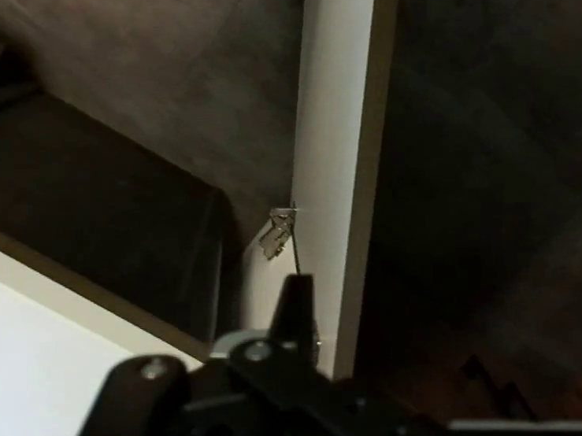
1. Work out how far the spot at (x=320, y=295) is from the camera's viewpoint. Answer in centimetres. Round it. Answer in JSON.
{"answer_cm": 67}
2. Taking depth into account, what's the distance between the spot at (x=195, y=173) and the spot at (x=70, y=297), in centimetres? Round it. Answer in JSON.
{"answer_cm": 87}
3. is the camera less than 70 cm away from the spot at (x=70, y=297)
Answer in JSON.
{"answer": true}
